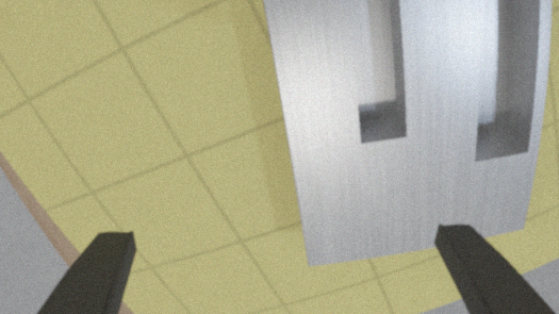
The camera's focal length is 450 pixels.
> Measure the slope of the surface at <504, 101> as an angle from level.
1 deg
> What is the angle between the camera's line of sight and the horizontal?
58 deg
